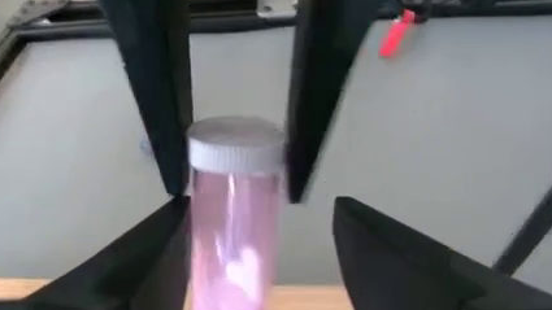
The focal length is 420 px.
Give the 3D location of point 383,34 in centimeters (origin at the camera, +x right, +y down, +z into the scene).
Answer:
(10.9, -12.4, 44.3)

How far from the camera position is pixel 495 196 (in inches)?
12.23

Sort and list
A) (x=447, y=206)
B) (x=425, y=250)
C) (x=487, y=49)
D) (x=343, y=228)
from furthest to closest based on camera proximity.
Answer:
(x=487, y=49) > (x=447, y=206) > (x=343, y=228) > (x=425, y=250)

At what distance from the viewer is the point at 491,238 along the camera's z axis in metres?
0.289

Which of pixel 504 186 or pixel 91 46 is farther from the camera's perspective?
pixel 91 46

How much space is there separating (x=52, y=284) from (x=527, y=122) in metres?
0.379

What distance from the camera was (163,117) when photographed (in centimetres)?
9.3

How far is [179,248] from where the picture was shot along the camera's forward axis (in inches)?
3.38

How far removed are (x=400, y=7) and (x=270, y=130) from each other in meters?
0.392

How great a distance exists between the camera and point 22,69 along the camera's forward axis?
17.05 inches

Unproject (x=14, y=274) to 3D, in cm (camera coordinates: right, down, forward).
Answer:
(-17.9, 8.2, 27.0)

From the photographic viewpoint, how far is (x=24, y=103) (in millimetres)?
393

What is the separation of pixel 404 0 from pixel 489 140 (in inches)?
7.29

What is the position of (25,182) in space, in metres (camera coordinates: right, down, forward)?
(-0.206, 0.023, 0.324)

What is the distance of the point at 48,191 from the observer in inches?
12.48

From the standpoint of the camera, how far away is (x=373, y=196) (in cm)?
31.1

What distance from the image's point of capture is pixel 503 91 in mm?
382

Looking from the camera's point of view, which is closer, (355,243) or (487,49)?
(355,243)

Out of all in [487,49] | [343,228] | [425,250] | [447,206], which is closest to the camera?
[425,250]

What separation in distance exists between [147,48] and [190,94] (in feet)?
0.084

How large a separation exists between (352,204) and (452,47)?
1.240ft

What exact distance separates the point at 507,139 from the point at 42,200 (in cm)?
36.5

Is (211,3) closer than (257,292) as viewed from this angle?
No
